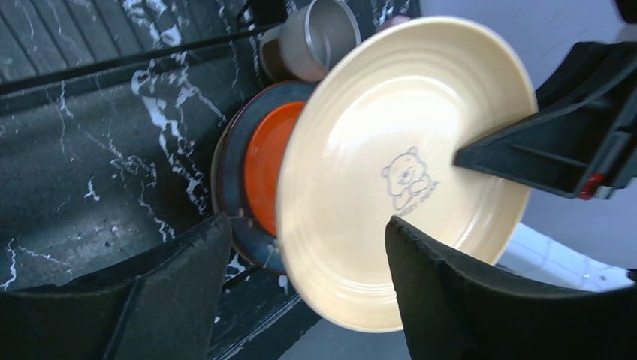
Q1. Would pulling the yellow plate near (427, 88) to the right bring it closer to the centre of the photo?
Options: yes | no
A1. no

Q2. Placing a thin print of this photo face down on a lightbox and looking down through the paper, which side would the yellow plate near (427, 88) appear on: right or left?
Options: left | right
A2. left

